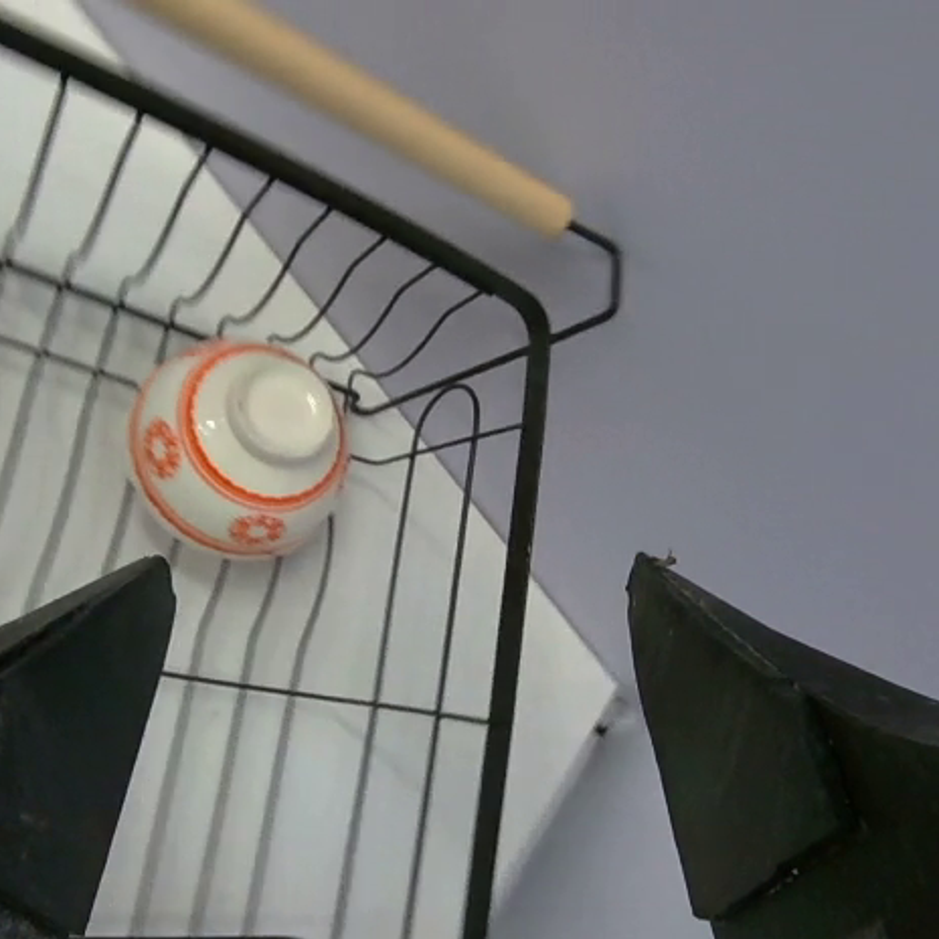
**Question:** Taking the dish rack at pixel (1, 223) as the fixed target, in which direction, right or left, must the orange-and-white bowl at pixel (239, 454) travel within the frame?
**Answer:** left

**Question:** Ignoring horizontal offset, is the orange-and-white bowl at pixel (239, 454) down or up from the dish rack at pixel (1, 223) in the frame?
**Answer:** down

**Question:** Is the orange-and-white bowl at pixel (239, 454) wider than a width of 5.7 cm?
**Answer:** Yep

